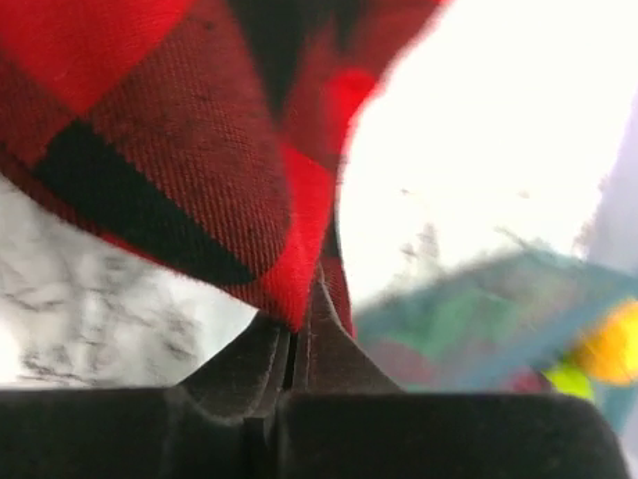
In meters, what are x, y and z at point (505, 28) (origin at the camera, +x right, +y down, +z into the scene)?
(0.090, -0.102, 0.258)

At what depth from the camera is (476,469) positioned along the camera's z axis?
3.1 centimetres

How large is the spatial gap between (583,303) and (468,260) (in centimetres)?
7.6

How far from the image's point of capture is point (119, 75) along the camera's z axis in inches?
4.66

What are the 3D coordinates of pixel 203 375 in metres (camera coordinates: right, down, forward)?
(-0.018, 0.021, 0.086)

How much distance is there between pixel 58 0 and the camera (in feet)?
0.390

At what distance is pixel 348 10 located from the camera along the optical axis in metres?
0.193

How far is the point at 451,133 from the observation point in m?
0.266

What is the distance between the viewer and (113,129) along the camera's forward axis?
0.115 meters

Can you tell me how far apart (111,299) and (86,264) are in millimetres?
17

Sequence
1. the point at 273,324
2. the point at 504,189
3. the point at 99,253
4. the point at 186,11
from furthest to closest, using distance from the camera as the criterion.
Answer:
the point at 504,189
the point at 99,253
the point at 186,11
the point at 273,324

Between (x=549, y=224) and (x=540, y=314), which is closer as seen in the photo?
(x=540, y=314)

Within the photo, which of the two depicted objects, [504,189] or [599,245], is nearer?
[504,189]

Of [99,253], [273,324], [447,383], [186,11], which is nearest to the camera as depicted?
[273,324]

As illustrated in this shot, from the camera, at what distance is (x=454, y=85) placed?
25.2cm

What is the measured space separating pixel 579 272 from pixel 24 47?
0.309 metres

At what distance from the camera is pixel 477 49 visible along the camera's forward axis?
251 mm

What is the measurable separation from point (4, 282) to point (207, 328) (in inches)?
3.11

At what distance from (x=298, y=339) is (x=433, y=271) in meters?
0.218

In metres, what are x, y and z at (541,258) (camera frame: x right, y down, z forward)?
(0.152, 0.013, 0.370)

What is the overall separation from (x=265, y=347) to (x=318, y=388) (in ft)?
0.068

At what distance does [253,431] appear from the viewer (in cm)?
4.6

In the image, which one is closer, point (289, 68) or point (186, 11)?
point (186, 11)
